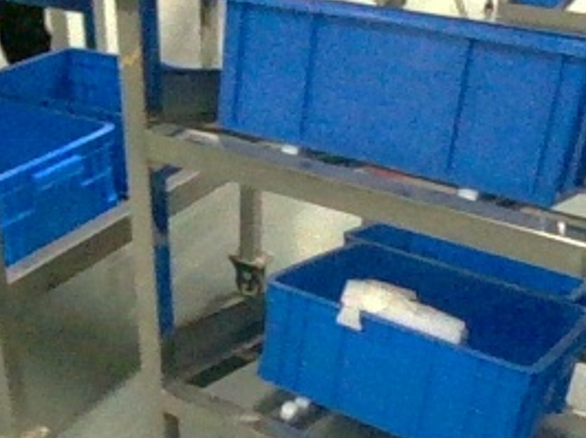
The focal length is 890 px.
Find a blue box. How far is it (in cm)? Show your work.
Pixel: (472, 401)
Opposite edges: (267, 310), (556, 396)
Size in pixels = √((556 - 267)² + (396 - 310)²) = 302 px
Real size ≈ 43.8 cm
Distance from the camera = focal length · real size / size in pixels = 890 · 43.8 / 302 = 129.1 cm
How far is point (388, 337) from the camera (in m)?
1.24
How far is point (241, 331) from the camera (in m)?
1.56
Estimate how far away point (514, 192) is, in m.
0.96
